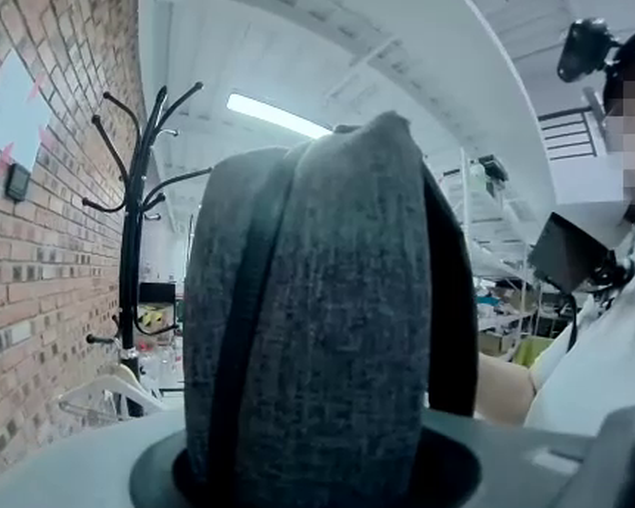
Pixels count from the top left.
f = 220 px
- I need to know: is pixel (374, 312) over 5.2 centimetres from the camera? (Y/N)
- Y
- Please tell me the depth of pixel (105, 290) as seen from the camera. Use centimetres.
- 108 centimetres
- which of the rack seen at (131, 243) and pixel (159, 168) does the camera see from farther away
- pixel (159, 168)
